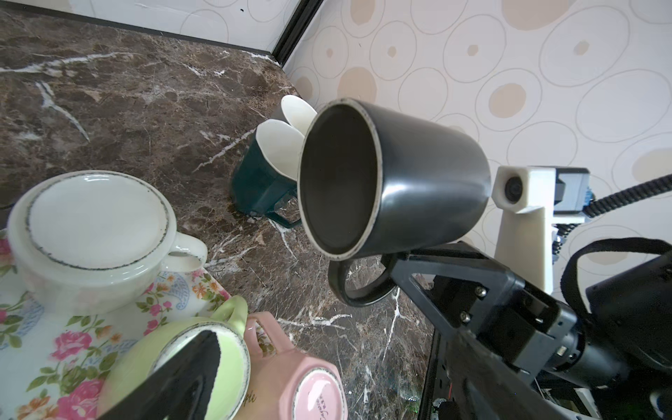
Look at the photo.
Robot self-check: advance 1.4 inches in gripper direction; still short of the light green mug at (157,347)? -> nope
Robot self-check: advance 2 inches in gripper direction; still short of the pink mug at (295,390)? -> nope
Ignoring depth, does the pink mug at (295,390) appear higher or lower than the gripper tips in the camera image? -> lower
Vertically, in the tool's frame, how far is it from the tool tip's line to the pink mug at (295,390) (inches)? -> 3.5 down
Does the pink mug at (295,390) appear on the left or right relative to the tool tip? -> left
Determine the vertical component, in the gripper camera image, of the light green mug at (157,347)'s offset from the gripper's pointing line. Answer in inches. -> 1.5 down
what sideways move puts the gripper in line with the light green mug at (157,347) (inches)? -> 4.0 left
